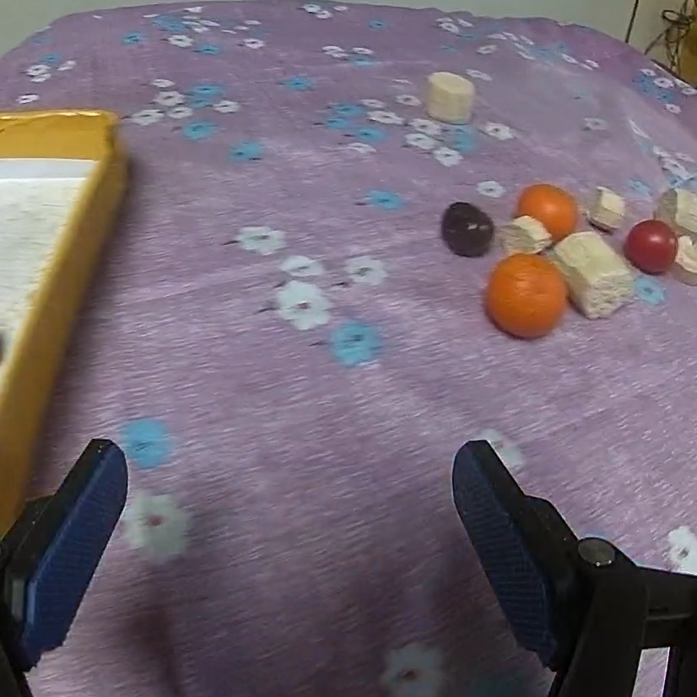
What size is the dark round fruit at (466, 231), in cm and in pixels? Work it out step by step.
Real span ≈ 2.5 cm
Endpoints: (461, 256), (472, 204)
Apparent span = √((472 − 461)² + (256 − 204)²) = 53 px
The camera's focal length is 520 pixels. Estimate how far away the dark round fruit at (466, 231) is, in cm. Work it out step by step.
Distance from the camera = focal length × real span / apparent span = 520 × 2.5 / 53 = 24.5 cm
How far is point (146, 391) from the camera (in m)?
0.18
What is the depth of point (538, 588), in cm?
6.7
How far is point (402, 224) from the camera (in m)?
0.26
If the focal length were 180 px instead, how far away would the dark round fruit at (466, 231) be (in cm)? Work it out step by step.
Distance from the camera = focal length × real span / apparent span = 180 × 2.5 / 53 = 8.5 cm
